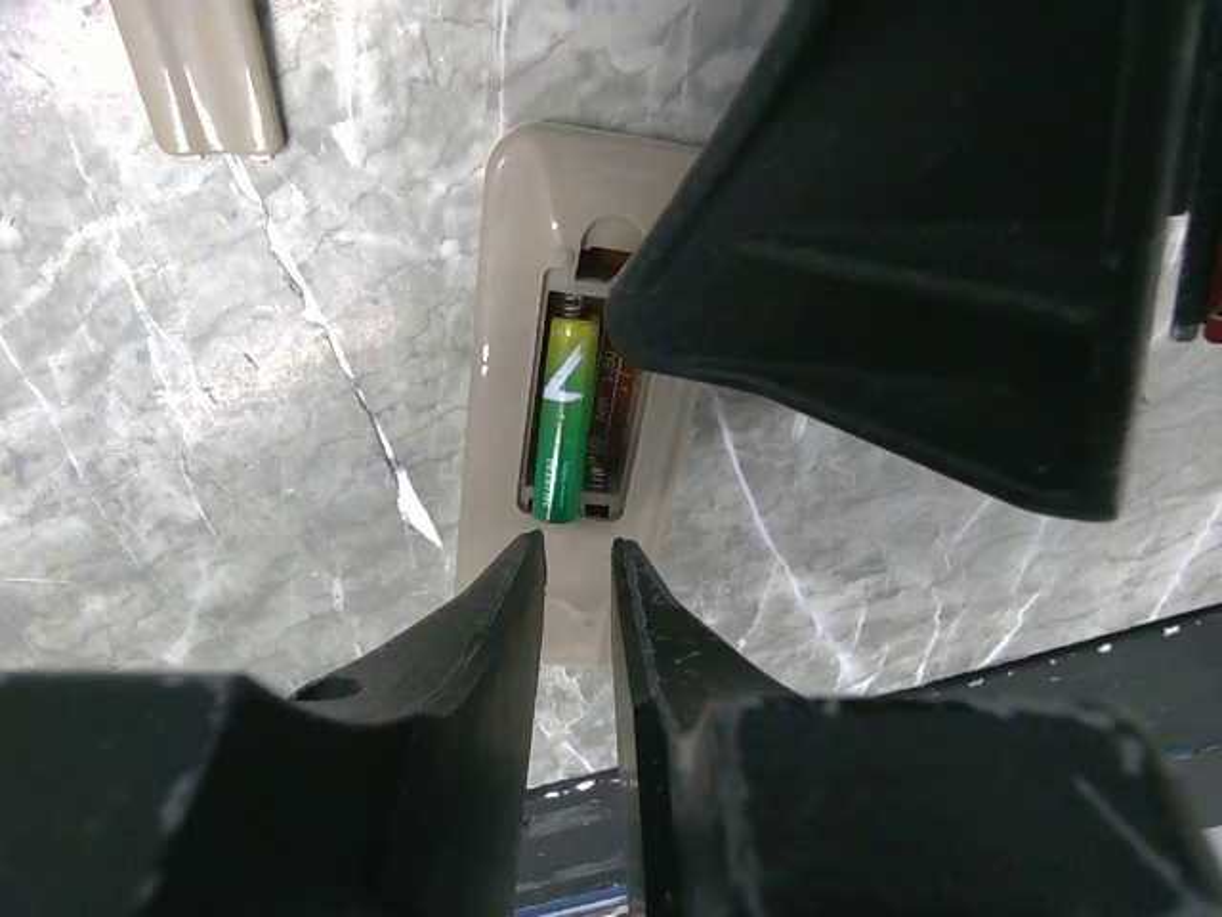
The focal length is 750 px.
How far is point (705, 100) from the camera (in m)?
0.15
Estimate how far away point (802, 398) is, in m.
0.11
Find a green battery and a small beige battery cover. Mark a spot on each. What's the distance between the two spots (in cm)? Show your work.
Green battery: pixel (569, 363), depth ≈ 14.8 cm
Small beige battery cover: pixel (197, 56), depth ≈ 13.3 cm
Difference in the image plane ≈ 8.6 cm
Depth difference = 14.8 − 13.3 = 1.5 cm
Distance = √(difference in the image plane² + depth difference²) = √(8.6² + 1.5²) = 8.7 cm
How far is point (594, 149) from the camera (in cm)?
13.4
